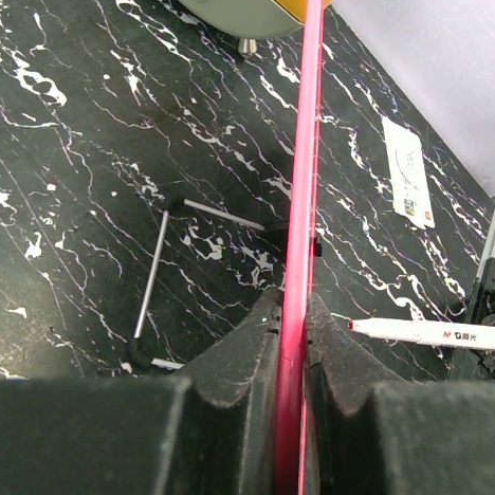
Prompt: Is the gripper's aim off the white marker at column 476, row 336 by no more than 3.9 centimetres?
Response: No

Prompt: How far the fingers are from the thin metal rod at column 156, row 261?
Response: 26.4 centimetres

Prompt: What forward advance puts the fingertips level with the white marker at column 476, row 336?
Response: 1.2 centimetres

